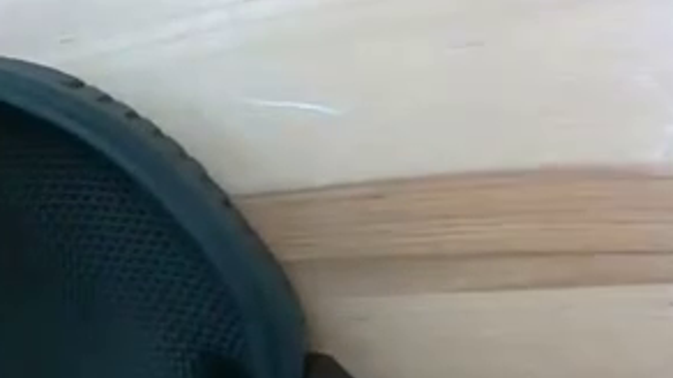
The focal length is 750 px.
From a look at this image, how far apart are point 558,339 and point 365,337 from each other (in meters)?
0.023

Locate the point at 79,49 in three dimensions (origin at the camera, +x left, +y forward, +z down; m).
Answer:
(0.036, 0.103, -0.020)

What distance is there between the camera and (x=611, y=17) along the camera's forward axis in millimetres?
89

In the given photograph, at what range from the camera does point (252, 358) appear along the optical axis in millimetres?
91

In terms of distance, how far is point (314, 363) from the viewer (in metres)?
0.099

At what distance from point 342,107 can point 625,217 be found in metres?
0.035

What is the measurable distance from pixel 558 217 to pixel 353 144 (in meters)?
0.026

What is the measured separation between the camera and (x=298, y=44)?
0.316 feet

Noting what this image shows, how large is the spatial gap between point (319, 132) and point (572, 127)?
29mm

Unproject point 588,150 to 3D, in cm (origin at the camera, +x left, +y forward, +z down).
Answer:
(-2.8, 9.1, -0.4)

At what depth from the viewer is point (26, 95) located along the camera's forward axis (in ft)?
0.285

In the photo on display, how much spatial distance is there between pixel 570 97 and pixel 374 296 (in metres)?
0.033

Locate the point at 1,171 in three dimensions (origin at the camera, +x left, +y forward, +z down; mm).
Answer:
(42, 89, -2)

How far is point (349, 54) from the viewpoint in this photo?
0.095 m

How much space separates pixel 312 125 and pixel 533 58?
0.027 m

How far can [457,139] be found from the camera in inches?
3.68

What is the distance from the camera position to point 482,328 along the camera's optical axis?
0.312 feet

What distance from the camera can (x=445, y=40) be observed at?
0.304 ft
